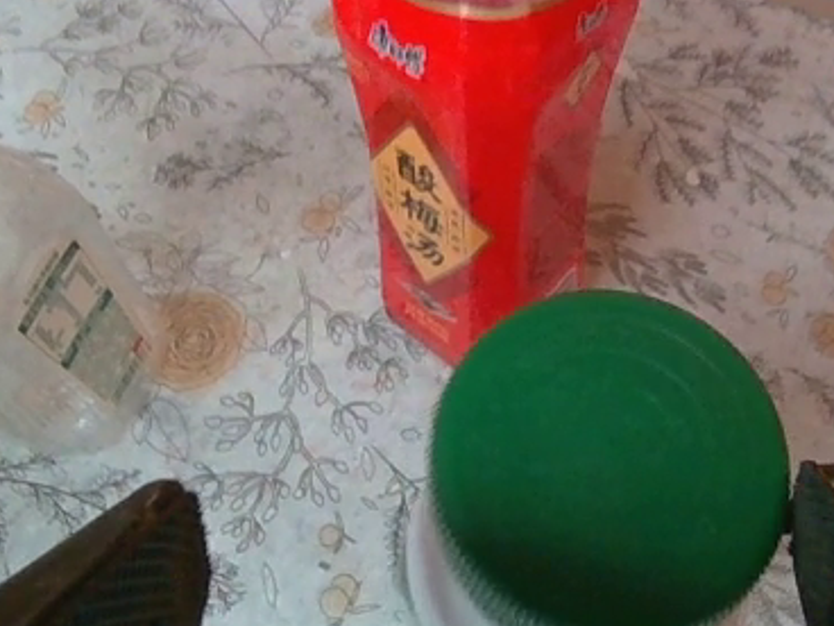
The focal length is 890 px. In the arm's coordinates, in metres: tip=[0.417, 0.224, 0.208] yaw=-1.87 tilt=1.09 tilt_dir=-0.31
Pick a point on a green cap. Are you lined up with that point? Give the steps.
Green cap: at (613, 472)
Where the gripper would land, going straight down: (500, 514)
Error right in the image ≈ 0.012 m
Error up in the image ≈ 0.004 m
Image right, in the arm's axes = (cos(yaw), sin(yaw)) = (cos(-1.87), sin(-1.87)) = (-0.295, -0.956)
Image up, in the arm's axes = (-sin(yaw), cos(yaw)) = (0.956, -0.295)
Move = error right · image right + error up · image up = 0.012 · (-0.295, -0.956) + 0.004 · (0.956, -0.295) = (0.000, -0.013) m
Goal = tip + move = (0.417, 0.224) + (0.000, -0.013) = (0.417, 0.211) m
Length of the move = √(0.000² + (-0.013)²) = 0.013 m
Lined up (within 0.02 m)? 0.013 < 0.02, so yes
